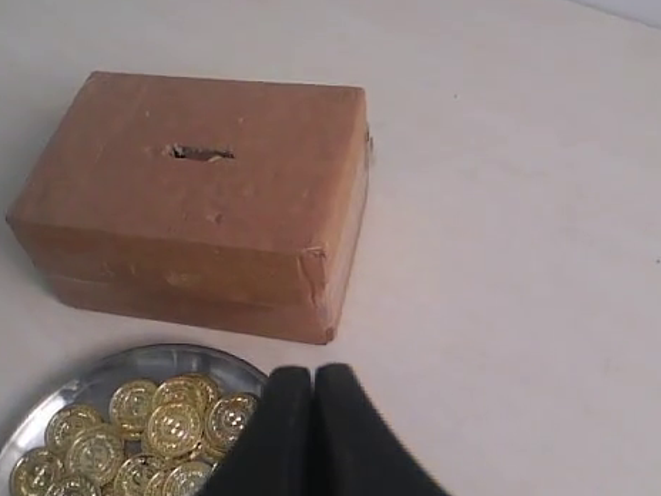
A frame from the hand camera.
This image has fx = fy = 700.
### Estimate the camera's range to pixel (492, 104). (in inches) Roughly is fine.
Looks like 22 inches.

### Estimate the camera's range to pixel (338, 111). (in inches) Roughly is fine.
Looks like 17 inches.

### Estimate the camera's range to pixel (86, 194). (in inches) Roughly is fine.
Looks like 16 inches.

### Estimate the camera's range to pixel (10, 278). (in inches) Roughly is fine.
Looks like 20 inches.

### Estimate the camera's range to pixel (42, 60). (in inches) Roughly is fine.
Looks like 26 inches.

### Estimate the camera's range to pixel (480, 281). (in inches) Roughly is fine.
Looks like 19 inches.

